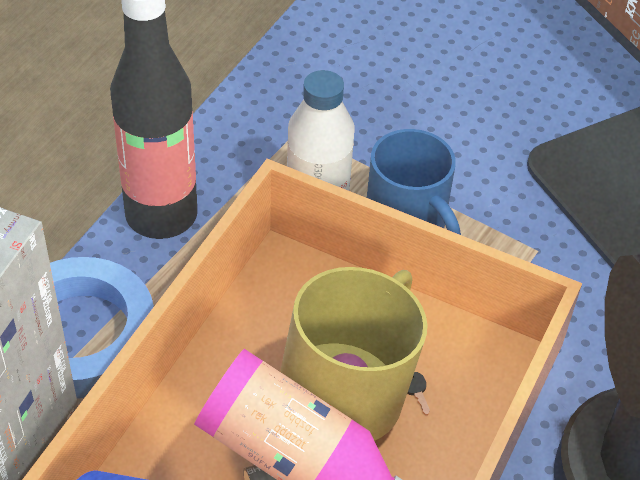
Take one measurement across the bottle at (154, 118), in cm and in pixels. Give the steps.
Real size ~ 5.9 cm
Endpoints: (114, 121), (192, 116)
Size in the image = sqrt((192 - 114)**2 + (121 - 116)**2) = 78 px
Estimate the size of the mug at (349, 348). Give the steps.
Real size ~ 10.0 cm
Endpoints: (331, 405), (376, 271)
Size in the image = sqrt((376 - 331)**2 + (405 - 271)**2) = 141 px
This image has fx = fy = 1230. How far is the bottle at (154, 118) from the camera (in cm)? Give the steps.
Distance from the camera = focal length * real size / size in the image = 1230 * 5.9 / 78 = 93.0 cm
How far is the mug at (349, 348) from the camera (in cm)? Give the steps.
Distance from the camera = focal length * real size / size in the image = 1230 * 10.0 / 141 = 87.2 cm
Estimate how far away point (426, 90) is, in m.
1.134
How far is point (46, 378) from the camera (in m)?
0.812
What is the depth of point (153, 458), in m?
0.868
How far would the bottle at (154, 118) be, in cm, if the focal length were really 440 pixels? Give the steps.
Distance from the camera = focal length * real size / size in the image = 440 * 5.9 / 78 = 33.3 cm
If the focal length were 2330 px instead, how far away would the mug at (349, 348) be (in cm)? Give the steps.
Distance from the camera = focal length * real size / size in the image = 2330 * 10.0 / 141 = 165.2 cm
